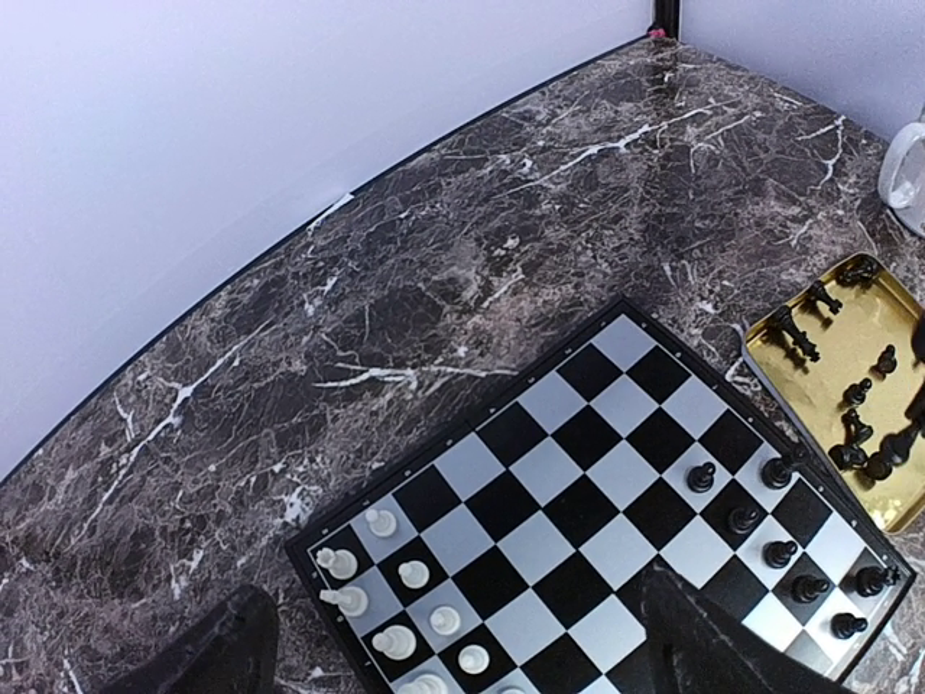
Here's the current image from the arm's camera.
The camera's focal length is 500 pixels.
am I lined up on the board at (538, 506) to within 0.05 m No.
The gold tray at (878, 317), left of the hand or right of it? Right.
sideways offset the black pawn at (701, 476) vs gripper Right by 0.136 m.
